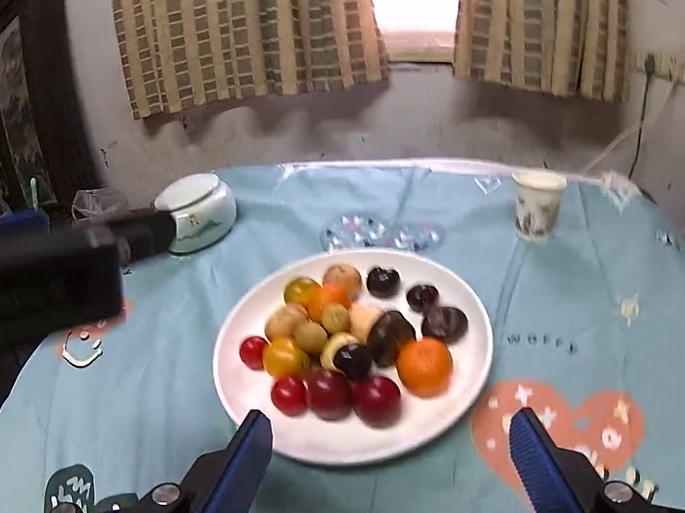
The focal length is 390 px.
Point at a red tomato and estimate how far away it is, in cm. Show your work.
Location: (290, 390)
Edge pixels: (289, 375), (289, 416)
Size in pixels = 416 - 375 = 41 px
Physical size ~ 3.4 cm
Depth = focal length * physical size / size in pixels = 390 * 3.4 / 41 = 32.3 cm
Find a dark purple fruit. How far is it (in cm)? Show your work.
Location: (445, 324)
Edge pixels: (425, 317), (466, 330)
Size in pixels = sqrt((466 - 425)**2 + (330 - 317)**2) = 43 px
Physical size ~ 4.0 cm
Depth = focal length * physical size / size in pixels = 390 * 4.0 / 43 = 36.3 cm
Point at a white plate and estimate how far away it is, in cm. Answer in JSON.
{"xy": [304, 438], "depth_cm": 29.7}
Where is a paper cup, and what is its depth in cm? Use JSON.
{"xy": [540, 190], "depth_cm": 43.4}
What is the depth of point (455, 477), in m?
0.28
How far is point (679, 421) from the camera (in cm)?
27.4
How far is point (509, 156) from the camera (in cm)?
106.5
